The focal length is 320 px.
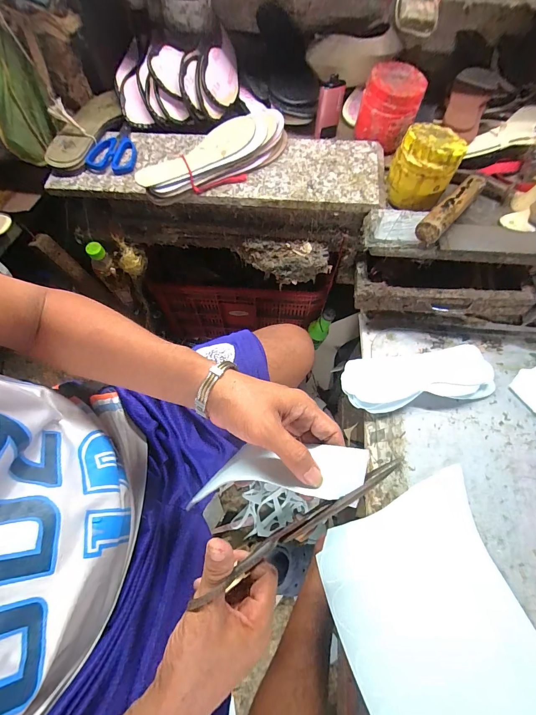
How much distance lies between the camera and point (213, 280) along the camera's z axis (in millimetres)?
879

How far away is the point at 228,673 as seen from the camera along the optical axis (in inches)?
9.79

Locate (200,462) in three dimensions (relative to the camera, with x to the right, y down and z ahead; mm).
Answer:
(-103, 159, 484)

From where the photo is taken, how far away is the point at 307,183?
0.536 m

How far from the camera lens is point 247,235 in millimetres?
597

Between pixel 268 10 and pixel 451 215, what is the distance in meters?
0.687

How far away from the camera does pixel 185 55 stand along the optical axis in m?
0.553

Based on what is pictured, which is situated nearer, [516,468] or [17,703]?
[17,703]

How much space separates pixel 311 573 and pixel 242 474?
1.538 ft

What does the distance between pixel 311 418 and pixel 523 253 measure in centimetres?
46.8

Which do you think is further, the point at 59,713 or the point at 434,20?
the point at 434,20

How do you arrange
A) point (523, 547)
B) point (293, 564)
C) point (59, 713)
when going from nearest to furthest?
point (59, 713) < point (523, 547) < point (293, 564)

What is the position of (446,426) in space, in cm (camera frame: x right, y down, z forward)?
(30.2, 11.7, 53.7)

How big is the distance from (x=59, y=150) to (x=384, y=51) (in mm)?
632

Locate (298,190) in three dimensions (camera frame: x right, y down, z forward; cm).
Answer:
(5.1, -27.8, 53.0)

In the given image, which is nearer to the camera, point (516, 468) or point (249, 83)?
point (516, 468)

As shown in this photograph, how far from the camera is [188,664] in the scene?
24.1 centimetres

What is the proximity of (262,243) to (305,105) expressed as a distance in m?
0.274

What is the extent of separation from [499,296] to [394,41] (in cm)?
51.6

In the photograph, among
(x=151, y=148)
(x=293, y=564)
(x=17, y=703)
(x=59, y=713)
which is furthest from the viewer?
(x=293, y=564)

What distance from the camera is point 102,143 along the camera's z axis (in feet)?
1.884

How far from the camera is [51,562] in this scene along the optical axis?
0.276 meters

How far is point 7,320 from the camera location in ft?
0.971
